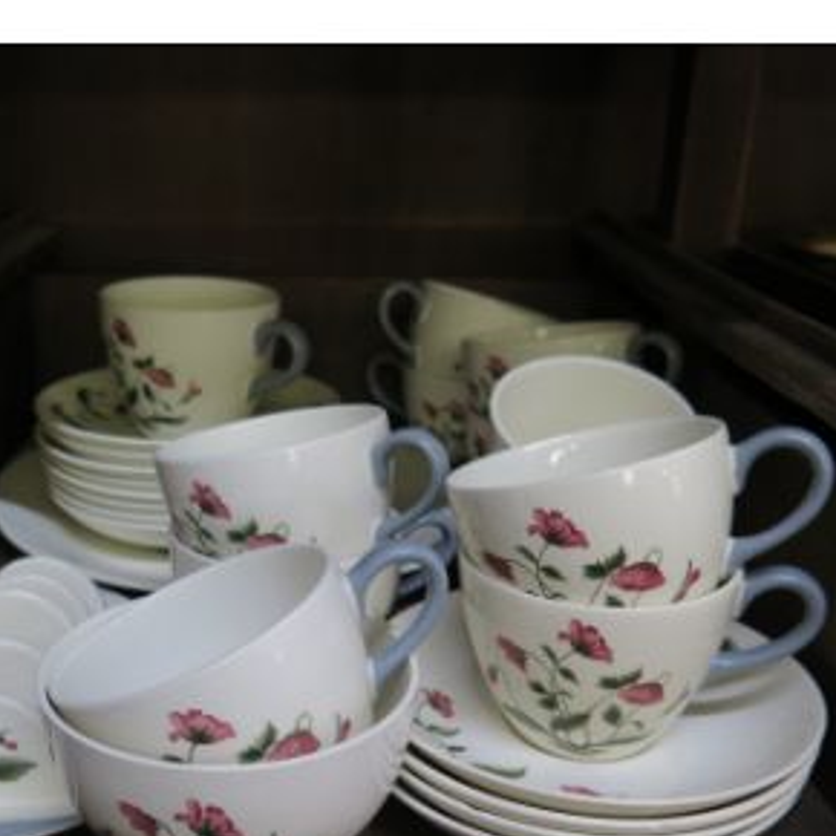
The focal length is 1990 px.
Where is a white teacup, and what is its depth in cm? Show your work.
Location: (240, 658)
Edges: (56, 707), (442, 601)
Size in pixels = √((442 - 56)² + (707 - 601)²) = 400 px
Physical size ≈ 12.9 cm
Distance from the camera = focal length × physical size / size in pixels = 1990 × 12.9 / 400 = 64.2 cm
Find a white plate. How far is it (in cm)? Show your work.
Location: (644, 782)
Edges: (413, 727), (817, 748)
Size in pixels = √((817 - 413)² + (748 - 727)²) = 405 px
Physical size ≈ 14.7 cm
Distance from the camera = focal length × physical size / size in pixels = 1990 × 14.7 / 405 = 72.2 cm
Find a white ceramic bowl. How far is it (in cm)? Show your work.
Location: (234, 808)
Edges: (82, 814), (387, 794)
Size in pixels = √((387 - 82)² + (814 - 794)²) = 306 px
Physical size ≈ 9.8 cm
Distance from the camera = focal length × physical size / size in pixels = 1990 × 9.8 / 306 = 63.7 cm
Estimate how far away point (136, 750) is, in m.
0.632
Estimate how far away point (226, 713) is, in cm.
62.6
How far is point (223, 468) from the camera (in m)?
0.747
